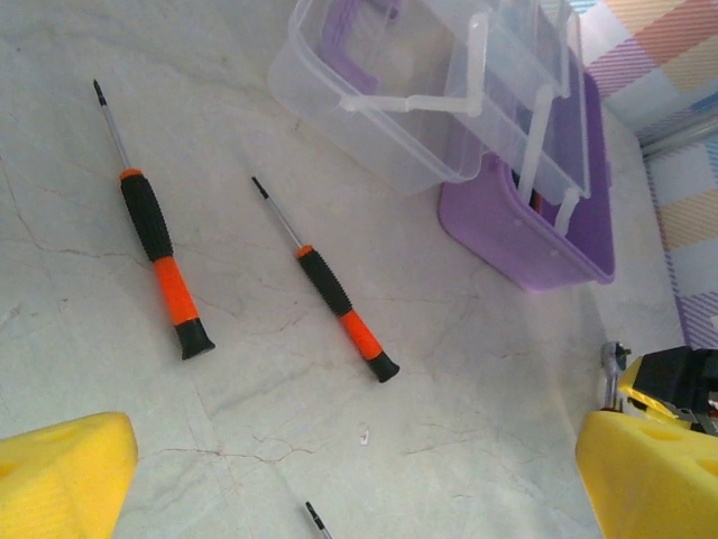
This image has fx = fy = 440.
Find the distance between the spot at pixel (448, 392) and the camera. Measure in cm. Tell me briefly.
In this image, the depth of the spot at pixel (448, 392) is roughly 31.0cm.
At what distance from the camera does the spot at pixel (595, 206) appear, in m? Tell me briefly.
Along the camera's viewing axis, the spot at pixel (595, 206) is 0.400m out.
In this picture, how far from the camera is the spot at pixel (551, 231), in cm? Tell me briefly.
Along the camera's viewing axis, the spot at pixel (551, 231) is 31.6cm out.
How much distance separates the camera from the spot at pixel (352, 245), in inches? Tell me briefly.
The camera sees the spot at pixel (352, 245) at a depth of 11.6in.
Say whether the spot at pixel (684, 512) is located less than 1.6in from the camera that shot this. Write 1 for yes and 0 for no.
0
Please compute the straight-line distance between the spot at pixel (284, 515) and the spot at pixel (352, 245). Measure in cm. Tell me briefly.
The straight-line distance between the spot at pixel (284, 515) and the spot at pixel (352, 245) is 16.2cm.
